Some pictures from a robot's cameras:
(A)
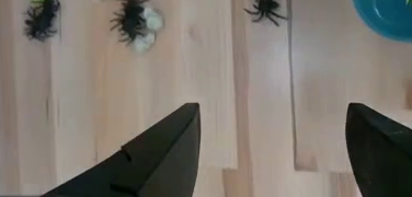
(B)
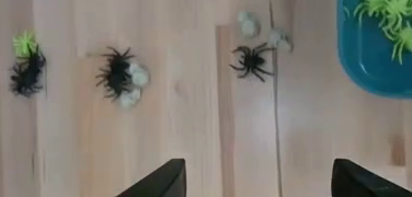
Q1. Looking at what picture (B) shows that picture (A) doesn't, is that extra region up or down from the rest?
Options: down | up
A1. up

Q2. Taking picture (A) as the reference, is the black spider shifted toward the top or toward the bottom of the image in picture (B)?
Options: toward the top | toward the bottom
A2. toward the bottom

